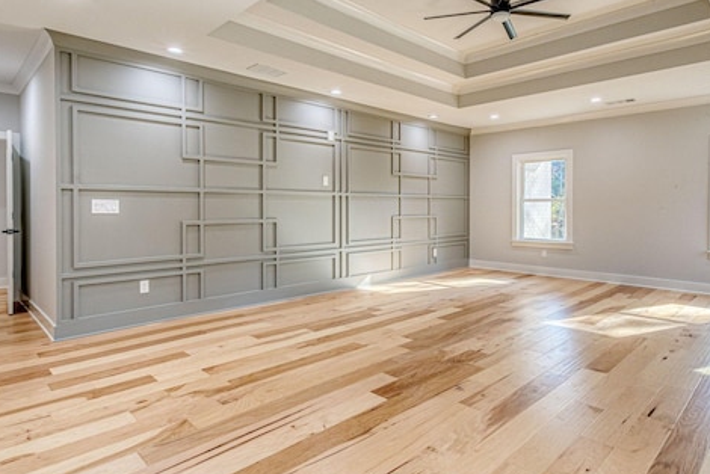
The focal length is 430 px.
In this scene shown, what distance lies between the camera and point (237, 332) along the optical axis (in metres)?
3.96

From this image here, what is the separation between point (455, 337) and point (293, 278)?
7.90ft

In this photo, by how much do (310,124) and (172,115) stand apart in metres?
1.71

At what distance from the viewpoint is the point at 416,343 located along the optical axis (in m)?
3.56

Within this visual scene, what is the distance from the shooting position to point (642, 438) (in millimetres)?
2066

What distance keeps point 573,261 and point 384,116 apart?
3.74 metres

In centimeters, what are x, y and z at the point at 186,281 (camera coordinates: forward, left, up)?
(455, 173, -45)

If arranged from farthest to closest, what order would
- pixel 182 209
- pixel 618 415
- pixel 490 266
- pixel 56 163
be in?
pixel 490 266 → pixel 182 209 → pixel 56 163 → pixel 618 415

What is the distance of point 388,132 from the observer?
21.2 ft

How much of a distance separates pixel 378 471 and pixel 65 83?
13.1 feet

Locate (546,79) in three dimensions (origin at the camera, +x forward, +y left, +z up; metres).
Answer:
(4.98, -2.34, 1.94)

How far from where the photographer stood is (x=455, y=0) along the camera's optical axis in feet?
12.4

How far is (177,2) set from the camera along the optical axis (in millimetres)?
3081

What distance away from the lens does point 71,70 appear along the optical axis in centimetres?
379

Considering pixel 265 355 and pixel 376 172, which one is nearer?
pixel 265 355

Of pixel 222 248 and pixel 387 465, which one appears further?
pixel 222 248

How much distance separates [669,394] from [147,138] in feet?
15.4

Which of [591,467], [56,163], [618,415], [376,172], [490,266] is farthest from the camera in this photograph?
[490,266]

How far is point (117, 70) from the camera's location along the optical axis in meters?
4.02

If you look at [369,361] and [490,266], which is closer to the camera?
[369,361]

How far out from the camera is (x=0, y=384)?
2927 millimetres

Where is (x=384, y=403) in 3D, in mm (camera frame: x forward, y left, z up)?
(2504, -176, -952)

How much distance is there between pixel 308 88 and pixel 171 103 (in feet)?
5.21
